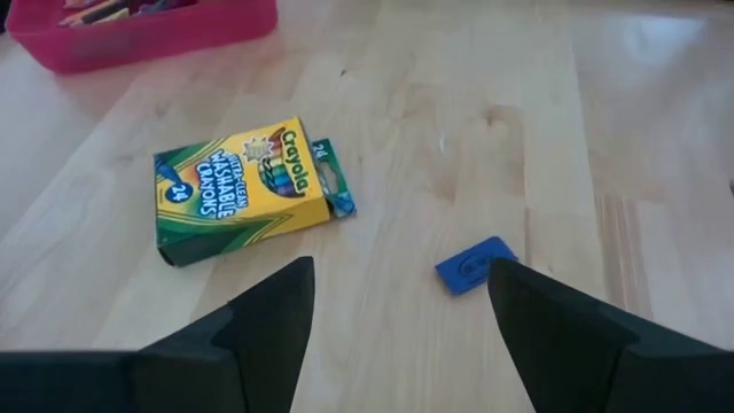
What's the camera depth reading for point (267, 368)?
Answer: around 0.072 m
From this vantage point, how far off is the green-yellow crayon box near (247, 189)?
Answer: around 0.226 m
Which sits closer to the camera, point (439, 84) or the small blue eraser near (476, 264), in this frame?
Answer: the small blue eraser near (476, 264)
